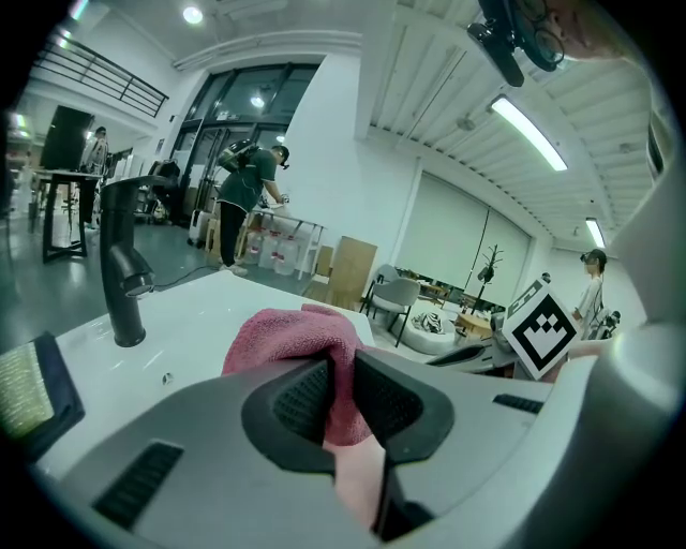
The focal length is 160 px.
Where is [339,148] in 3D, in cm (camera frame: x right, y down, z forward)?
(-4.0, -211.6, 239.6)

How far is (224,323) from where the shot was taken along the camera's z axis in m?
0.23

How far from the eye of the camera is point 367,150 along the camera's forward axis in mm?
2413

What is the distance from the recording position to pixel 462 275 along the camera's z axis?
9.856 feet

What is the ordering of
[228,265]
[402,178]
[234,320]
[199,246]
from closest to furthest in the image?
[234,320] → [228,265] → [199,246] → [402,178]

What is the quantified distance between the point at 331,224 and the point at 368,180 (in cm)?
97.9

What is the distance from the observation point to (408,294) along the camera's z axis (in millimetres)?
1535

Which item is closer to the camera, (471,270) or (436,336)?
(436,336)

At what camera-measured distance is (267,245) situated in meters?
2.10

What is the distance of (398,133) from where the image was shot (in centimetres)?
225.9

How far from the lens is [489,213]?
275.0cm

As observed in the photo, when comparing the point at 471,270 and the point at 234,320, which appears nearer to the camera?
the point at 234,320

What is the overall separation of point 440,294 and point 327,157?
3327mm

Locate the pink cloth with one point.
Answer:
(287, 338)

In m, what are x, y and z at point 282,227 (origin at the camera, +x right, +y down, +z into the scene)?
(-0.941, -0.708, 2.465)

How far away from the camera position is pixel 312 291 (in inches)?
84.63

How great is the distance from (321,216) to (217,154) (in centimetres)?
293.5

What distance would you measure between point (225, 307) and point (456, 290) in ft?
12.75
